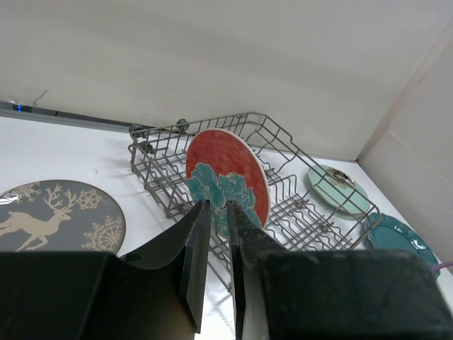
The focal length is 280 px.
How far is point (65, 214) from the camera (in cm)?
46.2
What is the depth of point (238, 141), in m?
0.431
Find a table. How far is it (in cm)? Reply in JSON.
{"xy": [42, 151], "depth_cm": 55.8}
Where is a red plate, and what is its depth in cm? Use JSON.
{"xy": [228, 181], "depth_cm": 47.7}
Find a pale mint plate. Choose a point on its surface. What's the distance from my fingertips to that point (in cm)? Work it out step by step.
Where the fingertips would meet: at (217, 204), depth ≈ 14.9 cm
Pale mint plate: at (338, 190), depth ≈ 74.6 cm
Forward = object depth - fingertip depth = 74.6 - 14.9 = 59.7 cm
Right of the fingertips ≈ 30.4 cm
Down from the fingertips ≈ 2.9 cm
Total distance = √(forward² + right² + down²) = √(59.7² + 30.4² + 2.9²) = 67.1 cm
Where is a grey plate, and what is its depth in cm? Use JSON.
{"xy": [49, 215], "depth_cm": 45.3}
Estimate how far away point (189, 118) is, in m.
0.764
